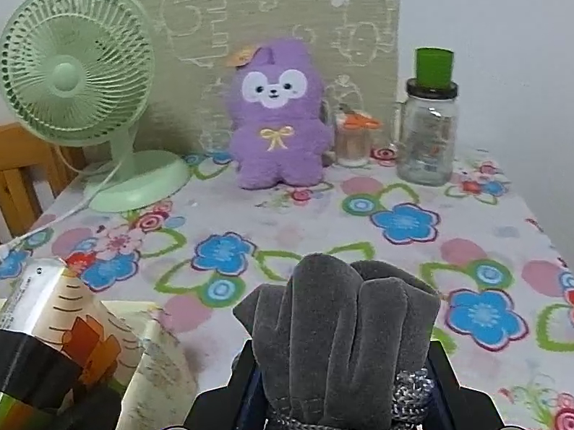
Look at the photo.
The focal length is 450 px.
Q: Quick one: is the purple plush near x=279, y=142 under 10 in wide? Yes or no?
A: yes
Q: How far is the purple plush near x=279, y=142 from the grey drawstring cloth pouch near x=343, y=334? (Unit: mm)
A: 524 mm or so.
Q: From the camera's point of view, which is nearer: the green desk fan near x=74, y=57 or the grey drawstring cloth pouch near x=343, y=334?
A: The grey drawstring cloth pouch is closer.
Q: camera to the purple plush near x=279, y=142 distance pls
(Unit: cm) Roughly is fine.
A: The camera is 59 cm from the purple plush near x=279, y=142.
